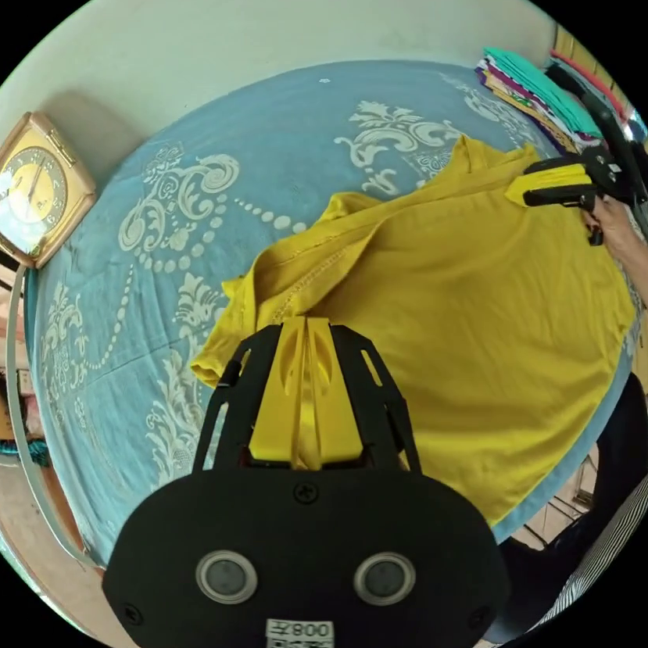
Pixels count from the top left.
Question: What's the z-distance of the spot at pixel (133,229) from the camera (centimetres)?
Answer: 39.3 cm.

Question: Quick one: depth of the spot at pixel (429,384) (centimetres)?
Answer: 27.6 cm.

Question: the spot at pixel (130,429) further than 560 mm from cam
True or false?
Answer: False.

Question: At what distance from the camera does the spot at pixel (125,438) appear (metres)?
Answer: 0.303 m.

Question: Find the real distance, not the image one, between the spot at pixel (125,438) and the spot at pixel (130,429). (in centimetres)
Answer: 3.4 cm.

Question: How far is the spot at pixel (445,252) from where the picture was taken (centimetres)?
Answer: 30.8 cm.

